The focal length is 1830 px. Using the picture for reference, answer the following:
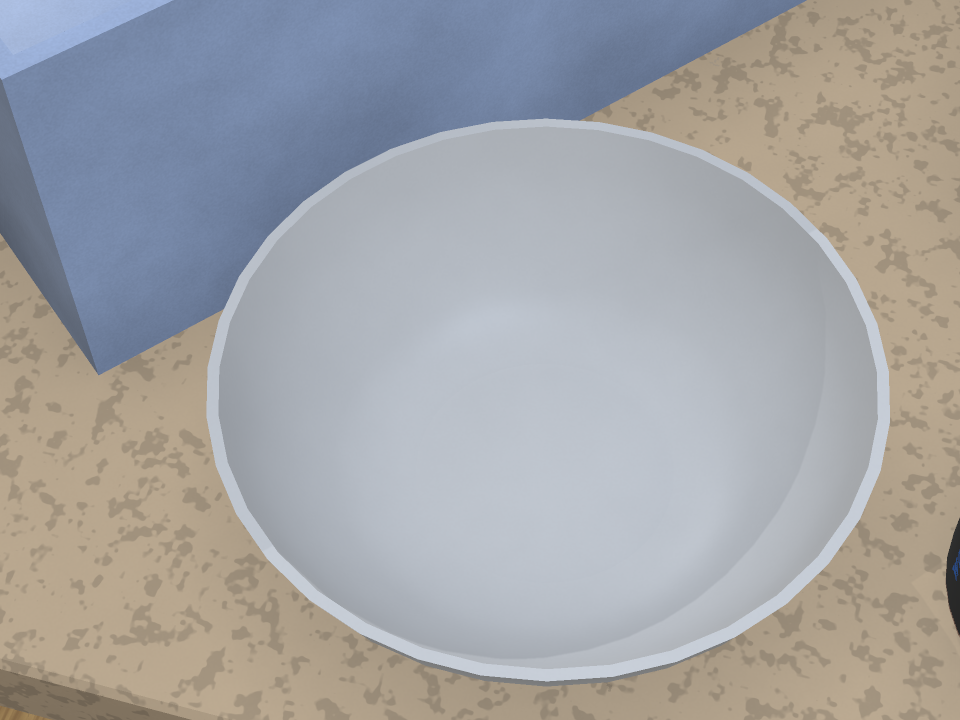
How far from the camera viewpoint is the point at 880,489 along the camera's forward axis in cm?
49.6

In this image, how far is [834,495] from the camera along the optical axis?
17.82 inches

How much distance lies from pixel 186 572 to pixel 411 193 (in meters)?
0.12

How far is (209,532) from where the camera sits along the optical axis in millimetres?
492

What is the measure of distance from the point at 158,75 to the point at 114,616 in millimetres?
141

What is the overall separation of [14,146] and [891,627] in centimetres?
25.4

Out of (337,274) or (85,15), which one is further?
(85,15)

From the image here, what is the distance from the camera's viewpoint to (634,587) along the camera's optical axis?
47.4 cm

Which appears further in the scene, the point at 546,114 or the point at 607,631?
the point at 546,114

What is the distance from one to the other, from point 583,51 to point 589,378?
0.347 feet

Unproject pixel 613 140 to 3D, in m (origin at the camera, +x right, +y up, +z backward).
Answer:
(0.037, 0.061, -0.506)

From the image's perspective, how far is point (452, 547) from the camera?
48.4 cm

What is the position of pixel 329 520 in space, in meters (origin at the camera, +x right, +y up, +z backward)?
(-0.039, -0.042, -0.474)

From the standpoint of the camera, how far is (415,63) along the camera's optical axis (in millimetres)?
510

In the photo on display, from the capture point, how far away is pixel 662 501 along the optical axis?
1.610 feet

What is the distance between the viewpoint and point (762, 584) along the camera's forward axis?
447 mm

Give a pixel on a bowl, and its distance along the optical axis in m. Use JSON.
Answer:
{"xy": [548, 401], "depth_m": 0.510}

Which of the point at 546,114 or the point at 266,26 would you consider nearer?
the point at 266,26
